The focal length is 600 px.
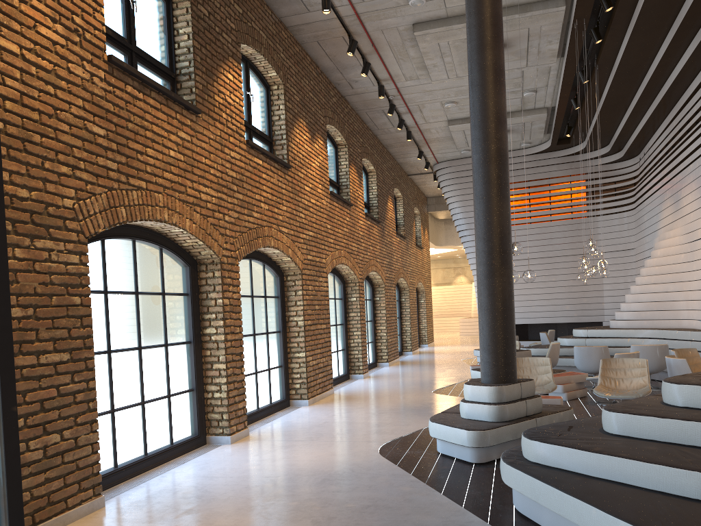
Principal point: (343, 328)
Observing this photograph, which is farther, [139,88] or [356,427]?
[356,427]

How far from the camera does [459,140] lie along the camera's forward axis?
53.5 feet

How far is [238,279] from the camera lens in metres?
7.70

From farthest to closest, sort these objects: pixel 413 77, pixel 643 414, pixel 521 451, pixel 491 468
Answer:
pixel 413 77
pixel 491 468
pixel 521 451
pixel 643 414

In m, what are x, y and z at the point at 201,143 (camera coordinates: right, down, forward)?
(-1.62, -2.10, 6.87)

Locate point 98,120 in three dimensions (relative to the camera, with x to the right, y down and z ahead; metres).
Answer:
(-2.09, -1.78, 5.16)

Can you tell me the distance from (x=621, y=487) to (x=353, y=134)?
37.4ft

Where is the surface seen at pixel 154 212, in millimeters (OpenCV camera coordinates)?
(-1852, -1132, 5911)

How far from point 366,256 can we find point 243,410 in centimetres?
753

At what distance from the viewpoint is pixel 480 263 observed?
6301mm

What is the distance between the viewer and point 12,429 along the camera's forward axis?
2.75 m

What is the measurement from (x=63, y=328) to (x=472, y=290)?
102 ft

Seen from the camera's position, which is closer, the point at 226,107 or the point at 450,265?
the point at 226,107

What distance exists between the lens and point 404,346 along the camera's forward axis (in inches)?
797

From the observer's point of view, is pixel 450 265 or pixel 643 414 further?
pixel 450 265

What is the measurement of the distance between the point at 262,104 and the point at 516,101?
23.0 feet

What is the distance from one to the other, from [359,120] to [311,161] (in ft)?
13.7

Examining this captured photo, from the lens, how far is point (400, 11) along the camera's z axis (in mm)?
9379

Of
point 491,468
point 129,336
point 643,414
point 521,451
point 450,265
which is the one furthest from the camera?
point 450,265

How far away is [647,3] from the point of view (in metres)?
8.73

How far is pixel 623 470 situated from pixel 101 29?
5.39 metres

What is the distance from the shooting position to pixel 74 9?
493cm

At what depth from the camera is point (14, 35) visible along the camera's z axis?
431cm
